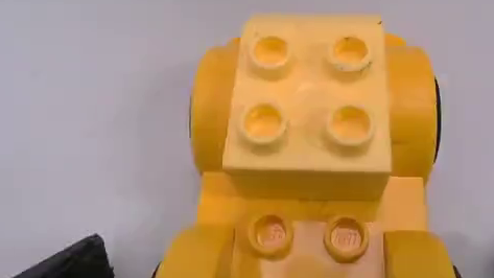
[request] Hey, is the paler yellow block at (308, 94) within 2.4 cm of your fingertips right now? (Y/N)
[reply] N
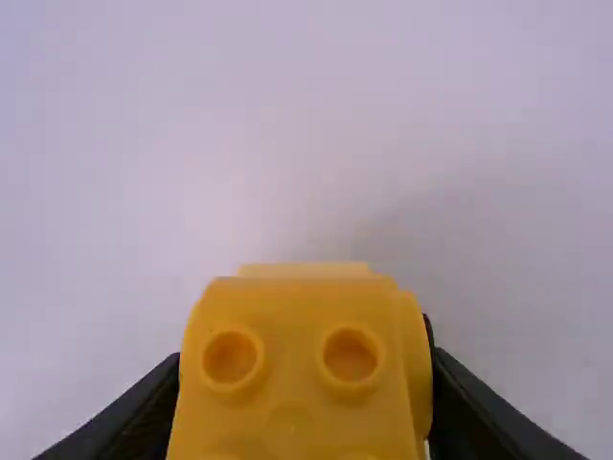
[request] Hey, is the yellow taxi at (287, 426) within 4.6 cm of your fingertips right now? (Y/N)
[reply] Y
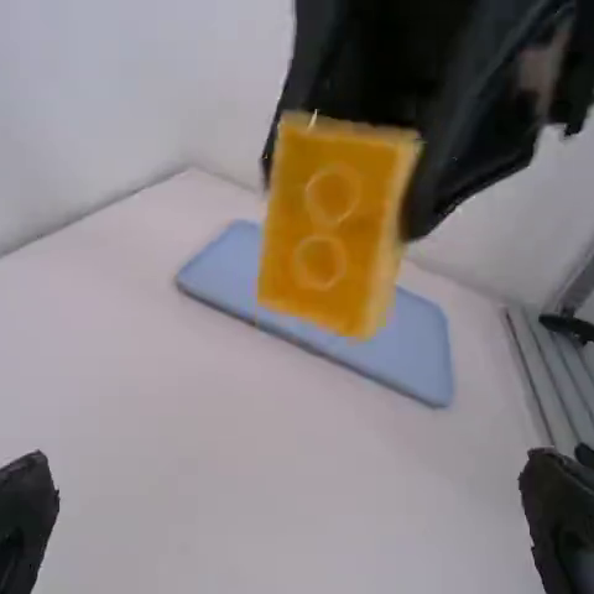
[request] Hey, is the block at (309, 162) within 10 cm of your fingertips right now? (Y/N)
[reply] Y
